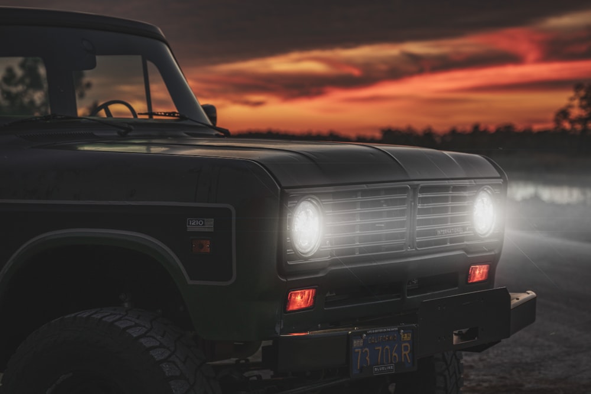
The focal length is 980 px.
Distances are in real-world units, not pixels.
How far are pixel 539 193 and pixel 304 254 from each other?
37.8 meters

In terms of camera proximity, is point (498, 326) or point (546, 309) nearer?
point (498, 326)

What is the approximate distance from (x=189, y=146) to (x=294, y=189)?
866 millimetres

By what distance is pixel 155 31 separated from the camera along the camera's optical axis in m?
6.69

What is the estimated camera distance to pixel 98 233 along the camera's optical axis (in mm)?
4355

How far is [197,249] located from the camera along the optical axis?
13.6 feet

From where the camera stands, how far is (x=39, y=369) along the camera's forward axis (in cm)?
438

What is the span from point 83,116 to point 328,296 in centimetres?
197

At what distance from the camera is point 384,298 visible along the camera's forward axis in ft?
15.7

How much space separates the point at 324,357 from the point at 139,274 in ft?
3.33

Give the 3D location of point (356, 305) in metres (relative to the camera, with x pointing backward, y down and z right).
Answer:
(-4.65, 0.51, 0.29)

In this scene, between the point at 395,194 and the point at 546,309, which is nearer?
the point at 395,194

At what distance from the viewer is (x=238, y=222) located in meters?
4.09

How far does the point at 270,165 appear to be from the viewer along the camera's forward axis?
167 inches

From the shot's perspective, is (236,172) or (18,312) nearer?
(236,172)

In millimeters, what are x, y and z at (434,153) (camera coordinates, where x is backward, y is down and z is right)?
(-5352, -236, 761)

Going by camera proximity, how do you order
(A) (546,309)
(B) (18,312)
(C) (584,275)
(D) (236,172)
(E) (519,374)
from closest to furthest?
(D) (236,172), (B) (18,312), (E) (519,374), (A) (546,309), (C) (584,275)

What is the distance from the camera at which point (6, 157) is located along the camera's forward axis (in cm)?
487

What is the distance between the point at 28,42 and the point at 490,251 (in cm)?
289

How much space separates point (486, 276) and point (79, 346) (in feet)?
7.81

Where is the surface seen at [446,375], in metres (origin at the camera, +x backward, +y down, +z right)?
(-5.64, 1.03, 0.87)

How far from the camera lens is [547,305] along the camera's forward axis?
11.3m

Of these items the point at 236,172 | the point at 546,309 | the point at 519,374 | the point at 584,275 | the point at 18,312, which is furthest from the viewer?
the point at 584,275
